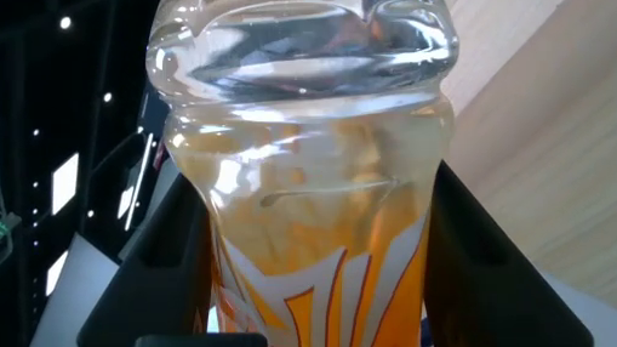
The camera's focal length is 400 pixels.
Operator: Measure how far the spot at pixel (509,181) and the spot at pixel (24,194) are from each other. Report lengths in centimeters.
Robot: 402.5 cm
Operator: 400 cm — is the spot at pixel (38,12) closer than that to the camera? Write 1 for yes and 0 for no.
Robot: 1
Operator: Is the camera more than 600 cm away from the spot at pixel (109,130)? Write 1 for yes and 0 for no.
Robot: 0
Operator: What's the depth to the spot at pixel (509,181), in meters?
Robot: 0.319 m
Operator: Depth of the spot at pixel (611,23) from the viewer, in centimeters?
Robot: 29.4 cm
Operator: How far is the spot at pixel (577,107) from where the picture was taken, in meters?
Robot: 0.287 m
